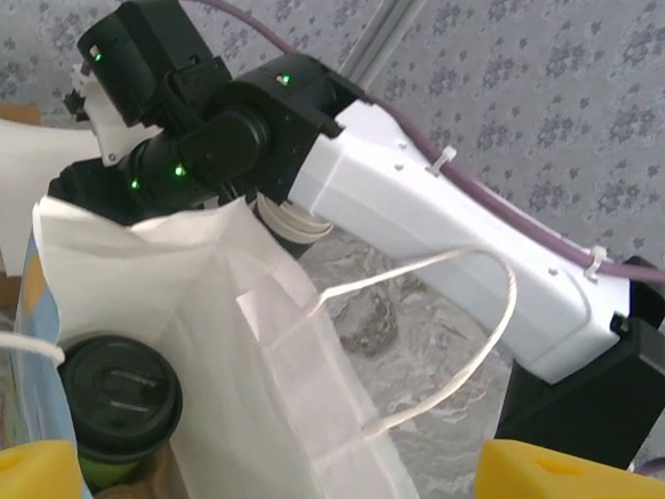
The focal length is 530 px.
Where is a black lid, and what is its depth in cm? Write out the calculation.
Position in the image: (121, 386)
Endpoints: (108, 337), (140, 455)
Apparent size = √((140 - 108)² + (455 - 337)²) = 122 px
Real size ≈ 8.0 cm
Distance from the camera = focal length · real size / apparent size = 530 · 8.0 / 122 = 34.8 cm
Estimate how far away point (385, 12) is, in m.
0.80
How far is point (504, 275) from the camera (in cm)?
26.0
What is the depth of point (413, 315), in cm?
70.1
